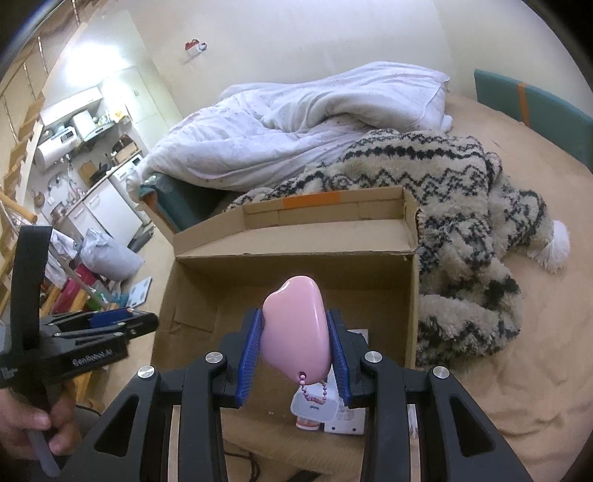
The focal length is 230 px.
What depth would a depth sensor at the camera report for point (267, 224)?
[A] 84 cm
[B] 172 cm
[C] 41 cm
[C] 41 cm
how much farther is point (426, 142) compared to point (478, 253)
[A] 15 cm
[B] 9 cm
[A] 15 cm
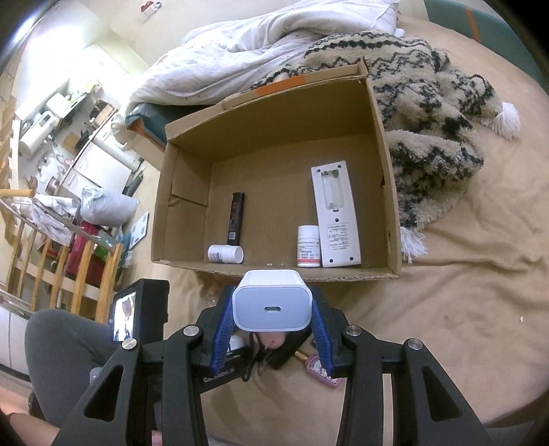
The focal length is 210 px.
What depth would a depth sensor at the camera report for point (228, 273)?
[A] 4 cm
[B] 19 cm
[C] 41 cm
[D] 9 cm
[B] 19 cm
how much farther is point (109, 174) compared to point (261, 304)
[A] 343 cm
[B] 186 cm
[B] 186 cm
